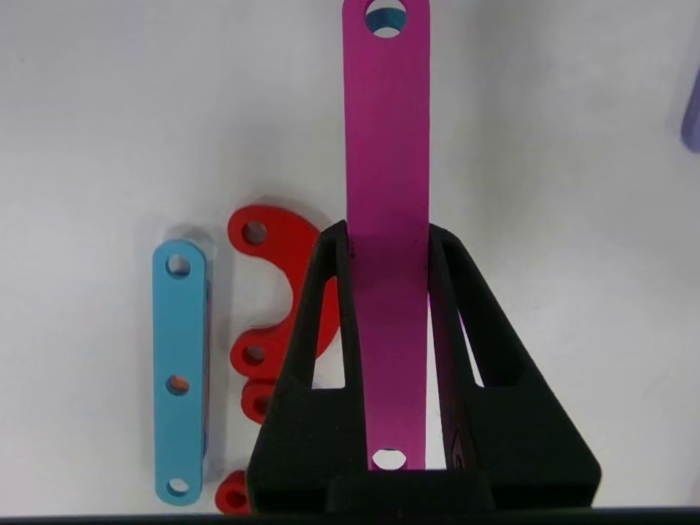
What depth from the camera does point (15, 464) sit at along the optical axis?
216 millimetres

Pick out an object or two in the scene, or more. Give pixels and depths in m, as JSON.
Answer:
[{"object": "pink bar", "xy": [386, 145], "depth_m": 0.112}]

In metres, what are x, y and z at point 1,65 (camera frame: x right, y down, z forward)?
(-0.128, -0.073, 0.172)

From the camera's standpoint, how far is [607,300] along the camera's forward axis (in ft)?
0.616

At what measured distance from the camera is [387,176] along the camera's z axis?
114 mm

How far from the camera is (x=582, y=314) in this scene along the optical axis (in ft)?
0.622

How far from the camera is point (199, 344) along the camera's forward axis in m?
0.185

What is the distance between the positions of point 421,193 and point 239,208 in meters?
0.083

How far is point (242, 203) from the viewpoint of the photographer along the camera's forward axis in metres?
0.181

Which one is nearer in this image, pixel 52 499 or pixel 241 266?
pixel 241 266

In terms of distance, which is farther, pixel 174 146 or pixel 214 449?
pixel 214 449

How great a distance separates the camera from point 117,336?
0.198m

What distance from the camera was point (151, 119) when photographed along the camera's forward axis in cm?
17.5

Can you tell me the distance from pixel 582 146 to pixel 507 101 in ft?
0.108

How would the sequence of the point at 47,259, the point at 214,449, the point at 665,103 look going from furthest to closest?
the point at 214,449, the point at 47,259, the point at 665,103

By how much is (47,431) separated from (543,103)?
249mm

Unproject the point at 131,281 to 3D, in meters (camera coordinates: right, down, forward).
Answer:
(-0.089, 0.008, 0.191)

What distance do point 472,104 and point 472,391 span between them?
124 millimetres
